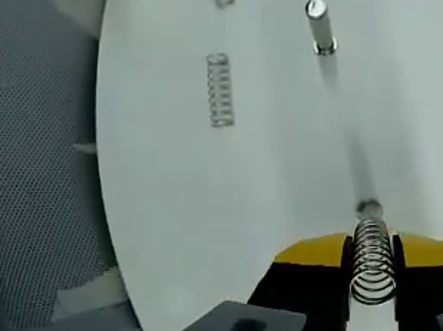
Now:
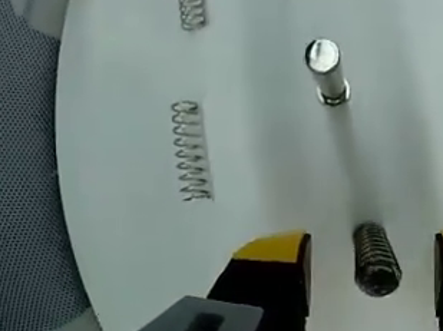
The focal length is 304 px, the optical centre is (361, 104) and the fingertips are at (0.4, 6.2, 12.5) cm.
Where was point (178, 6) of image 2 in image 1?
out of view
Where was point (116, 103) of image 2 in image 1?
[157, 61]
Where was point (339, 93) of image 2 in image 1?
[328, 45]
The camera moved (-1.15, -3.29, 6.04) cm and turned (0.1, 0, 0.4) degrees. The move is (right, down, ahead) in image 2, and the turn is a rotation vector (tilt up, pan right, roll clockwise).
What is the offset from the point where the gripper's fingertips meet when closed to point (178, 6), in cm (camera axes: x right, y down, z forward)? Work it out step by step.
In image 1: out of view, so can't triangulate
Depth ≈ 16.0 cm
Right of the camera ≈ -11.6 cm
Down from the camera ≈ -6.2 cm
Offset = (right, down, depth) − fingertips = (-11.6, -6.2, 16.0) − (0.4, 6.2, 12.5) = (-12.0, -12.4, 3.5) cm
Is that point where the fingertips would close? no
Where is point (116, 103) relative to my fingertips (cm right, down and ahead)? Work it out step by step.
In image 1: (157, 61)
Lens distortion: too large to triangulate
Depth ≈ 14.8 cm
Right of the camera ≈ -15.6 cm
Down from the camera ≈ 0.0 cm
Offset = (right, down, depth) − fingertips = (-15.6, 0.0, 14.8) − (0.4, 6.2, 12.5) = (-16.0, -6.2, 2.3) cm
Is that point where the fingertips would close? no
